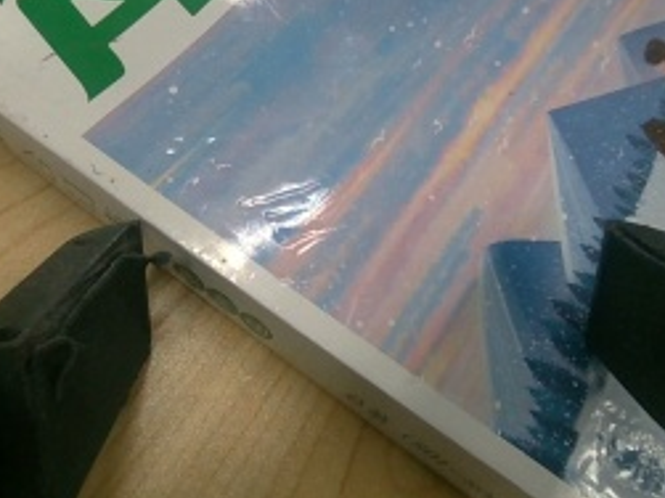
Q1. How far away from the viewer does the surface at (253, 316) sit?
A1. 8.9 centimeters

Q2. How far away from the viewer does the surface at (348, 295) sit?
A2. 8.9 centimeters

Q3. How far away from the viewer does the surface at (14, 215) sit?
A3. 10.7 centimeters

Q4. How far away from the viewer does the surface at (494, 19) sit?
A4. 12.4 centimeters

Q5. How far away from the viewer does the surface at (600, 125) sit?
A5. 11.5 centimeters

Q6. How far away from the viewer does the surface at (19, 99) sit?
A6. 8.9 centimeters

